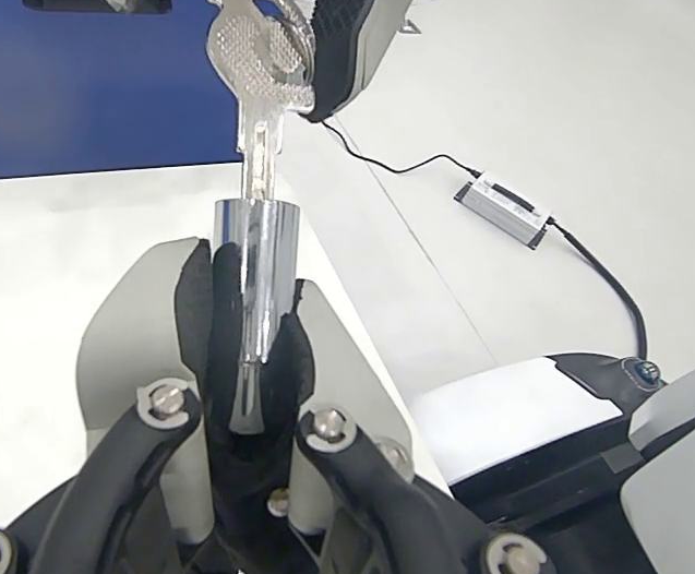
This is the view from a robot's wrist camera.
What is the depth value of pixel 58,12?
about 46 cm
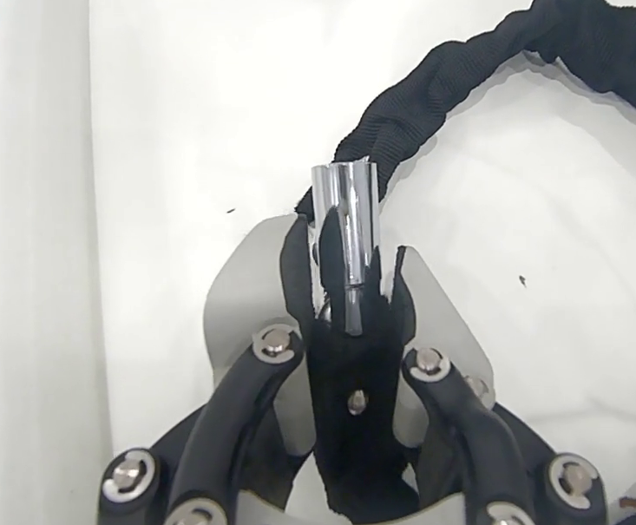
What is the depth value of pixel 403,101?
about 15 cm
